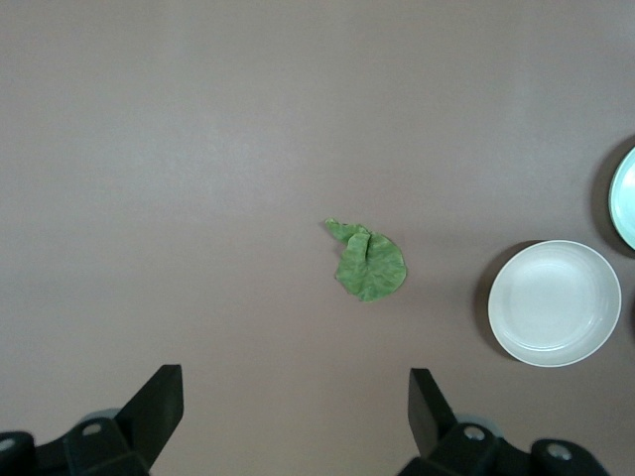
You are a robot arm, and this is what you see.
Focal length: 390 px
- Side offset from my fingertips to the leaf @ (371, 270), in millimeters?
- That's 88 millimeters to the right.
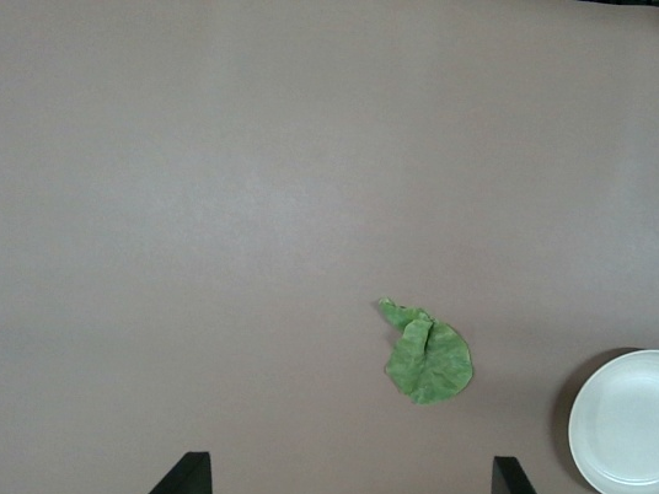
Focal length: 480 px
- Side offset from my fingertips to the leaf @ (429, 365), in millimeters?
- That's 69 millimeters to the right.
